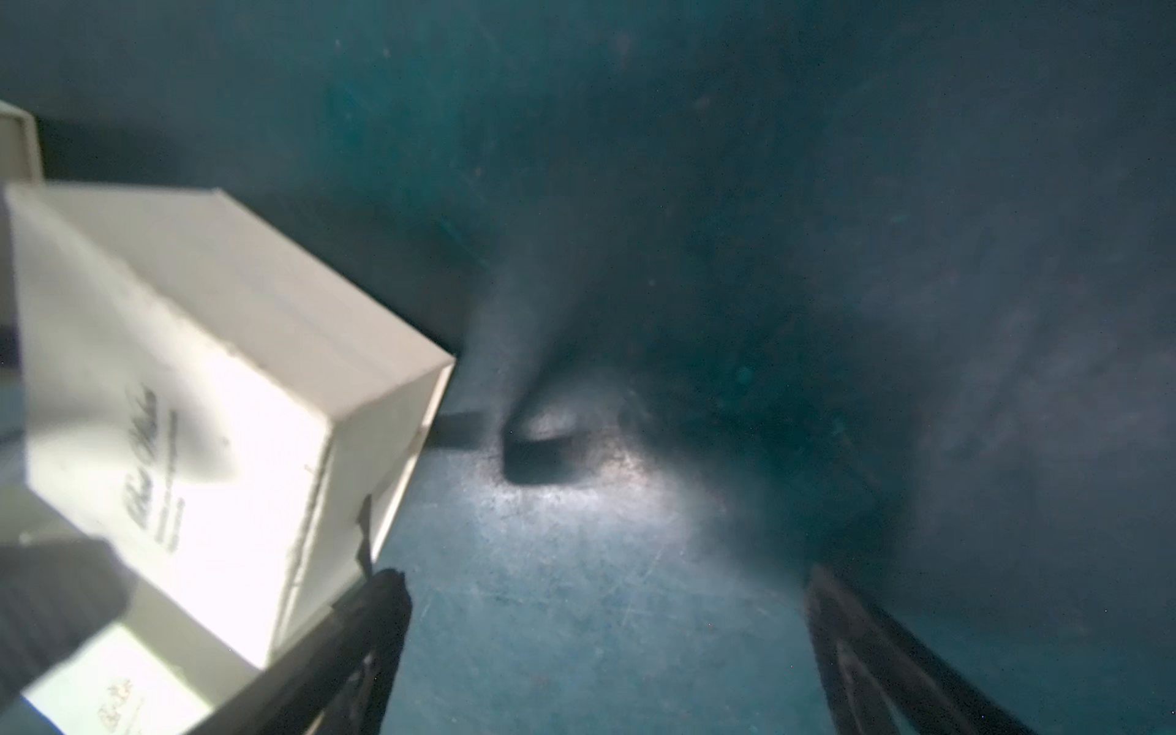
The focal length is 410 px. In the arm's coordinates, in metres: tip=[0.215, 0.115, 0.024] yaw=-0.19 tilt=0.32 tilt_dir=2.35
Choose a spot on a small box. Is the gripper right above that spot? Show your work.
Small box: pixel (234, 394)
Spot straight below the gripper: (609, 546)
Error right in the image ≈ -0.061 m
Error up in the image ≈ 0.049 m
Image right, in the arm's axes = (cos(yaw), sin(yaw)) = (cos(-0.19), sin(-0.19)) = (0.982, -0.189)
Image up, in the arm's axes = (-sin(yaw), cos(yaw)) = (0.189, 0.982)
Move = error right * image right + error up * image up = -0.061 * (0.982, -0.189) + 0.049 * (0.189, 0.982) = (-0.051, 0.060) m
Goal = tip + move = (0.215, 0.115) + (-0.051, 0.060) = (0.164, 0.175) m
Length of the move = sqrt((-0.051)^2 + 0.060^2) = 0.079 m
Lined up (within 0.02 m)? 0.079 >= 0.02, so no
